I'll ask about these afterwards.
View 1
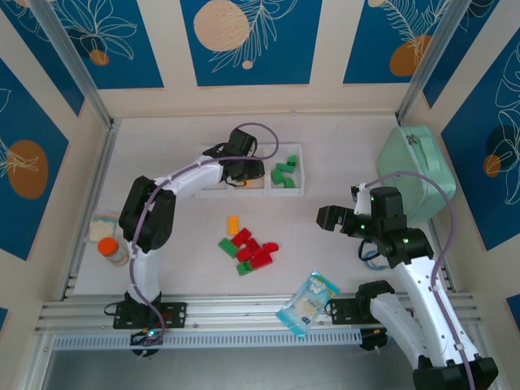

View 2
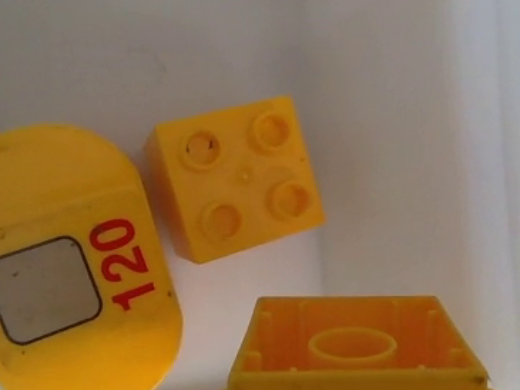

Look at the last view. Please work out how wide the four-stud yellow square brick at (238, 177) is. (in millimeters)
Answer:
35 mm
